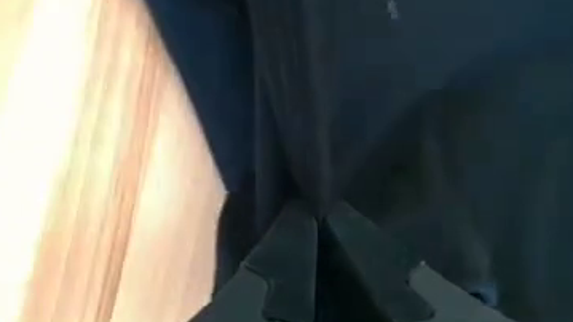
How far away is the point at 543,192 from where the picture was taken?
18.7 cm

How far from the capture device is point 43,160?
0.152 meters

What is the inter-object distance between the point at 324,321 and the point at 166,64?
0.105 metres

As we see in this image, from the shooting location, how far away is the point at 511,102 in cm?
18.7

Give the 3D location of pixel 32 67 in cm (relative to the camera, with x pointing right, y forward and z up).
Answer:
(-7.8, 15.6, 2.9)

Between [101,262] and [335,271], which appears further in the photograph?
[101,262]

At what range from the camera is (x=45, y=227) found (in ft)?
0.490

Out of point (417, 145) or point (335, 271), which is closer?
point (335, 271)

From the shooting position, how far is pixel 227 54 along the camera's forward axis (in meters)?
0.160

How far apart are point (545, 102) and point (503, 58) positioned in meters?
0.023

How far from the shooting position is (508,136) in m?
0.186

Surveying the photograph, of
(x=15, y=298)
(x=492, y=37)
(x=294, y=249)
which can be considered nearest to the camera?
(x=294, y=249)

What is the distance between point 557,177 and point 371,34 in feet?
0.280

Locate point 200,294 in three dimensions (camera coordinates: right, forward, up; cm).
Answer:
(-2.6, 15.9, -4.0)

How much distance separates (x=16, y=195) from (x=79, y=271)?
0.029 meters

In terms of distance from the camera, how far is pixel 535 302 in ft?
0.598

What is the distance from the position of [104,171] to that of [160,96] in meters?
0.029

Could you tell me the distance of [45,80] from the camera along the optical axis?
0.156 m

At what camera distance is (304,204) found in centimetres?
10.3

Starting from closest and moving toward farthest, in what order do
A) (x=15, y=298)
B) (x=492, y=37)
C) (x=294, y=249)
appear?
(x=294, y=249)
(x=15, y=298)
(x=492, y=37)

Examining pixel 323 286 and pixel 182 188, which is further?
pixel 182 188

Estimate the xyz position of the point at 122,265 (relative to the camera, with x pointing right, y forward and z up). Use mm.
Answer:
(-49, 154, -31)

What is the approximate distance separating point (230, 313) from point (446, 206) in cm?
12.8
